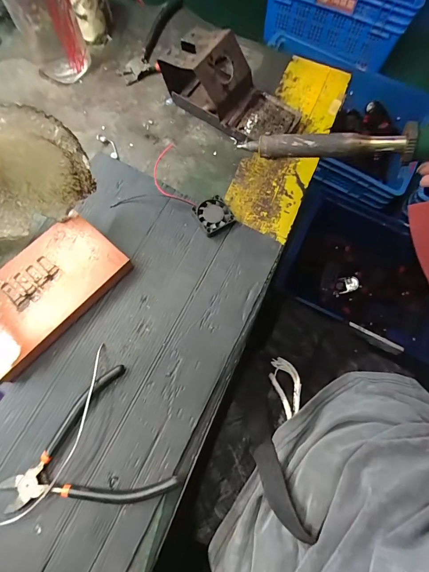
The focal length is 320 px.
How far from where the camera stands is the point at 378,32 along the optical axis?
1083 millimetres

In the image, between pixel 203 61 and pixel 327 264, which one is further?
pixel 327 264

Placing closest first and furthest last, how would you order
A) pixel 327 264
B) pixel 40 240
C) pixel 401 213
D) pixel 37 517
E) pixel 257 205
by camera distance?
pixel 37 517 → pixel 40 240 → pixel 257 205 → pixel 401 213 → pixel 327 264

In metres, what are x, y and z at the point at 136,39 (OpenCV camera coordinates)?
(-0.114, -0.358, 0.469)

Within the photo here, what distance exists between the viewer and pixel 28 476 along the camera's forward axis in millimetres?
292

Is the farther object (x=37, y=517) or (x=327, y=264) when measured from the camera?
(x=327, y=264)

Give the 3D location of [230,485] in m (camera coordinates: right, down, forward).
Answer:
(0.018, 0.222, 0.359)

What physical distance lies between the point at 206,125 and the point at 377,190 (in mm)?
684

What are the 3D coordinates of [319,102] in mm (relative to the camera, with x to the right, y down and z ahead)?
(143, -250, 439)

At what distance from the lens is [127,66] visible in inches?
17.48

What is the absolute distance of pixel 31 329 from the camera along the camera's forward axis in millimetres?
325

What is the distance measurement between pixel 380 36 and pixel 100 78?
1142 millimetres

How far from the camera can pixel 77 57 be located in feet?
1.390

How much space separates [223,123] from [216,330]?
258 millimetres

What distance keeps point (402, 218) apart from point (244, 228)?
2.616 feet

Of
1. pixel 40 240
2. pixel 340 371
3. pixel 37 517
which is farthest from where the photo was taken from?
pixel 340 371

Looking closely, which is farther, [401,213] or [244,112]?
[401,213]

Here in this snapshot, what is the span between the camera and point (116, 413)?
32.1 centimetres

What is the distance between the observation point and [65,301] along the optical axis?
0.333m

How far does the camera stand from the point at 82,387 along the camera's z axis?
1.078 feet

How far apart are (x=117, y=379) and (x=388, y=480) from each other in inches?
10.87

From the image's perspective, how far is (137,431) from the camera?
31.5 centimetres

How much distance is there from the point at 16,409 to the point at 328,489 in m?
0.317
